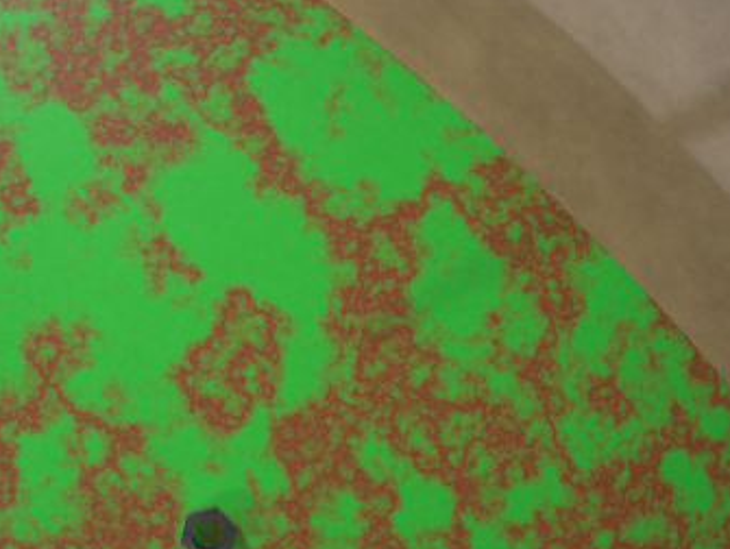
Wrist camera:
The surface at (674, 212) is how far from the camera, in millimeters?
approximately 452 millimeters
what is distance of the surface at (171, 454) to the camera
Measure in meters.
approximately 0.219 meters
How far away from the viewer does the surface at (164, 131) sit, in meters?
approximately 0.239 meters
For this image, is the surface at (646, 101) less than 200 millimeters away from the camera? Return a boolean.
false
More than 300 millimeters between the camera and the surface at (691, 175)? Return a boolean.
true
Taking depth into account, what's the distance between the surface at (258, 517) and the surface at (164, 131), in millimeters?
approximately 134 millimeters
